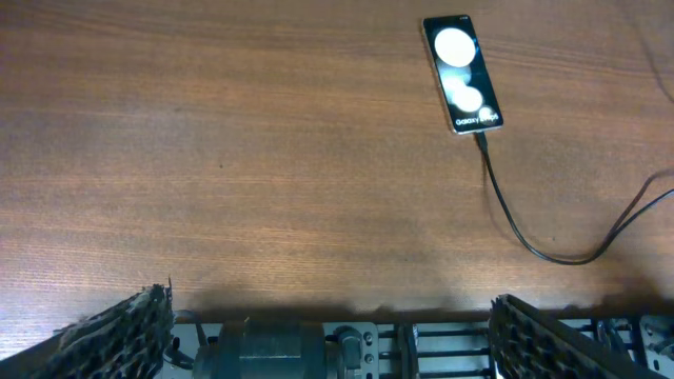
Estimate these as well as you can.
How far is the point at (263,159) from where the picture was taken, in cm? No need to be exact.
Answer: 39 cm
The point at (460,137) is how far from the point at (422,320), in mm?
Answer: 225 mm
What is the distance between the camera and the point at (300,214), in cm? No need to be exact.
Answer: 38 cm
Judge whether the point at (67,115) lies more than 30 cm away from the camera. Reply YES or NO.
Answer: YES
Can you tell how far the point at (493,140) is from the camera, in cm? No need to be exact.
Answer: 43 cm
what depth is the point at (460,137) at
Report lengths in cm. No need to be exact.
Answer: 43 cm
